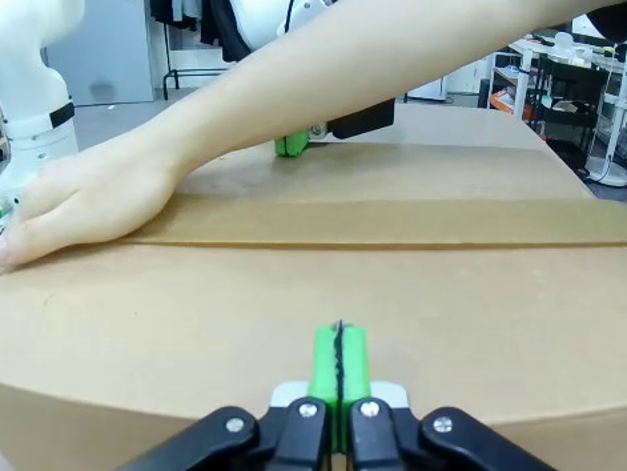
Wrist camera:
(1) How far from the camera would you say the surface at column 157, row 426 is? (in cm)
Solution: About 15.5 cm.
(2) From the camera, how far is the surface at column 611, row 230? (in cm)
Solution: About 24.2 cm.
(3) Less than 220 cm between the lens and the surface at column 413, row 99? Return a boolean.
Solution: False
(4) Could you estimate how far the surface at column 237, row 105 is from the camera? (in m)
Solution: About 0.260 m.
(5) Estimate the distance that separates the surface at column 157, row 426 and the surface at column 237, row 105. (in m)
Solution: About 0.177 m.
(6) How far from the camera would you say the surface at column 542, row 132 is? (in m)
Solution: About 2.554 m.
